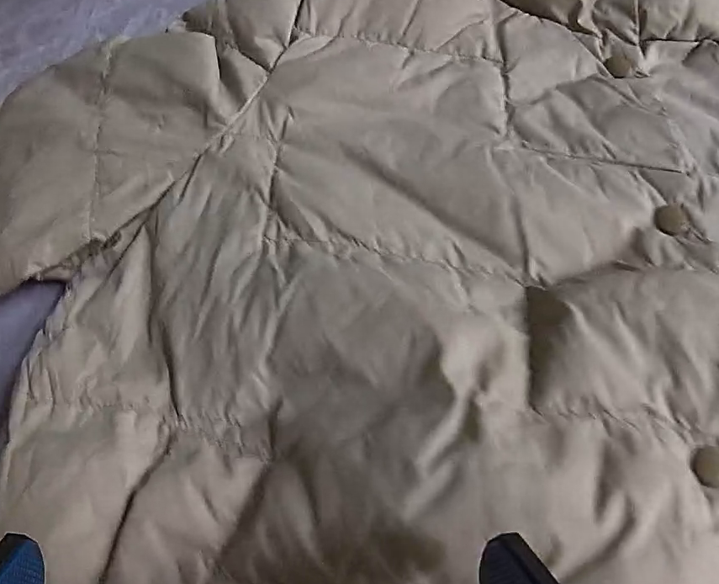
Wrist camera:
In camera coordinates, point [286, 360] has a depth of 16.5 centimeters.
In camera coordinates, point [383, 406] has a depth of 14.7 centimeters.
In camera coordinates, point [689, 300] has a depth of 15.7 centimeters.
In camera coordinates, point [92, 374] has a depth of 17.5 centimeters.
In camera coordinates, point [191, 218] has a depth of 20.0 centimeters.
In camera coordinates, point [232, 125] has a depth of 21.7 centimeters.
